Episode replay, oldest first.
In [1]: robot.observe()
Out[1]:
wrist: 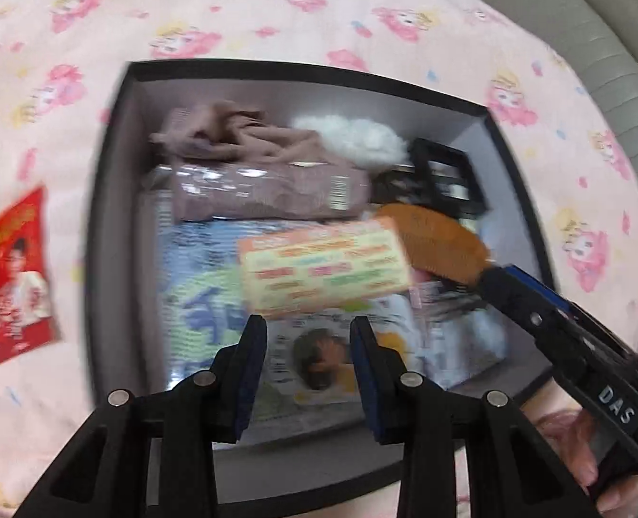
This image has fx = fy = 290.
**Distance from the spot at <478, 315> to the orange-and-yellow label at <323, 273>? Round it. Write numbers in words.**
thirteen centimetres

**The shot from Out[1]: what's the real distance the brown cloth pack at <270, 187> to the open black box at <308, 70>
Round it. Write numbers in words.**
seven centimetres

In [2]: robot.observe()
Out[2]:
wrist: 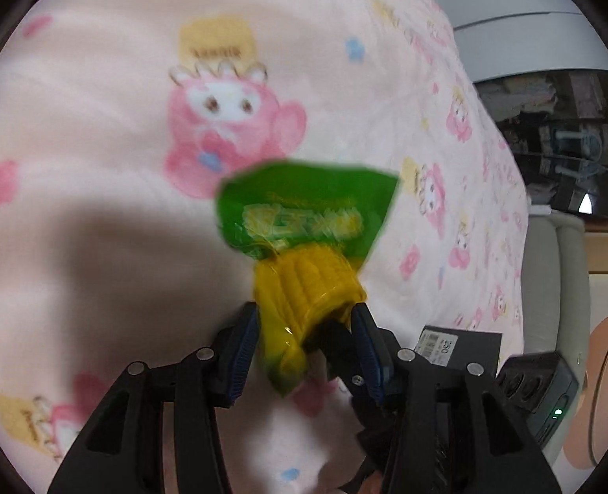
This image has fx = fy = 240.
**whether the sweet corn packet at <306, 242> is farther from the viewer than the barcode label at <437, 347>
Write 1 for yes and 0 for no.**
0

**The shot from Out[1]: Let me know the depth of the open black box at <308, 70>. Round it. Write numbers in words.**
fifteen centimetres

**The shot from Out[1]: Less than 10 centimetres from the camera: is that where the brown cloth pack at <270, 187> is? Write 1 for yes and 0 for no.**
0

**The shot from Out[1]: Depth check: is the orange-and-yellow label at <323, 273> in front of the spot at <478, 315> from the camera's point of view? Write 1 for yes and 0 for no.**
1

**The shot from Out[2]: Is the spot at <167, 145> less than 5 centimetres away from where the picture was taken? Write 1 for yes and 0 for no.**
0

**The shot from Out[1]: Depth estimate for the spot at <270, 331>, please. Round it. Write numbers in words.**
sixteen centimetres

